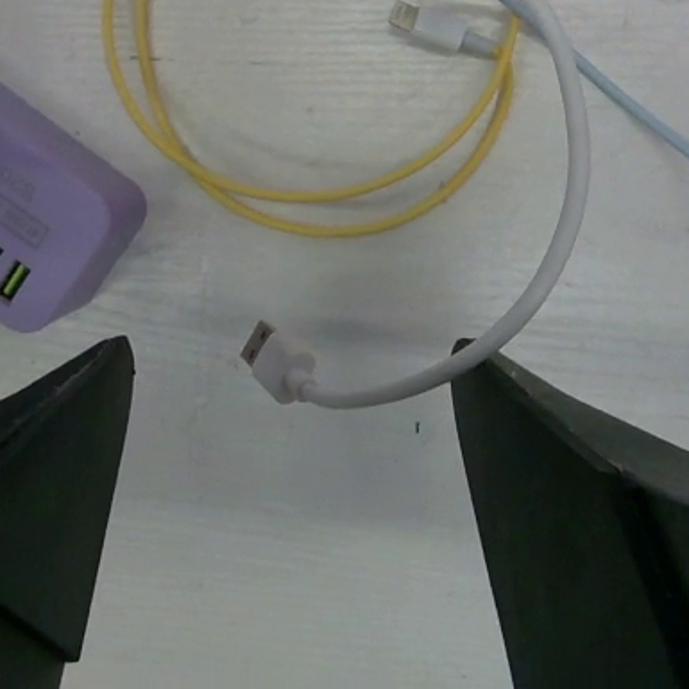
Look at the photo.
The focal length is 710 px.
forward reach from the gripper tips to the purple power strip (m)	0.052
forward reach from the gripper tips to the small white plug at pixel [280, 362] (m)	0.039
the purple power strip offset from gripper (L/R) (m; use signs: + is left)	0.067
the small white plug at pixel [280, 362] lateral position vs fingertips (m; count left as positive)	0.004
